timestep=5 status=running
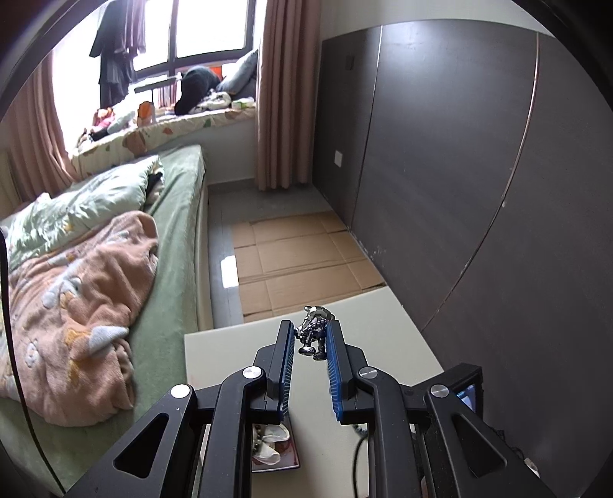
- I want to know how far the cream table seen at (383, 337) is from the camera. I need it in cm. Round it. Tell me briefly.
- Estimated at 41 centimetres.
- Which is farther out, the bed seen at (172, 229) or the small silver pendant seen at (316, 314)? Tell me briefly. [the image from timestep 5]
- The farther one is the bed.
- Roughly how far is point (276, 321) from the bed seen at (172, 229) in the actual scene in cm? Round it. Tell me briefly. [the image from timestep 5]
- Looks like 45 centimetres.
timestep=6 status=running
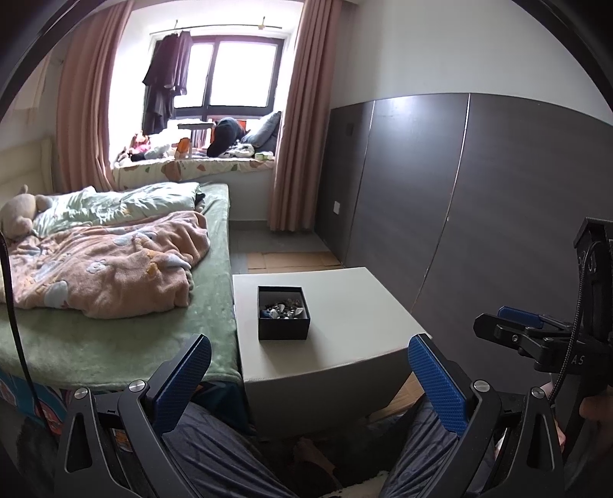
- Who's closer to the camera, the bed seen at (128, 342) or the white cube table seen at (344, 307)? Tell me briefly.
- Going with the bed.
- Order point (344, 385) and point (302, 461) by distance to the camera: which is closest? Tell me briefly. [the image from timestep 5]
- That would be point (344, 385).
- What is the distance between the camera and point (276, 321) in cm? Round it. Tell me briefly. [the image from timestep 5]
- I'd say 43 centimetres.
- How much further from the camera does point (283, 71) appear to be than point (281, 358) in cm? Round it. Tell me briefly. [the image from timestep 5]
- Roughly 97 centimetres farther from the camera.
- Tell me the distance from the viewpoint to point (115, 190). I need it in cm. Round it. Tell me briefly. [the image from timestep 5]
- Depth: 60 centimetres.
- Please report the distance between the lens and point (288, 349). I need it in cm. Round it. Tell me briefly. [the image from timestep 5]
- Roughly 10 centimetres from the viewpoint.
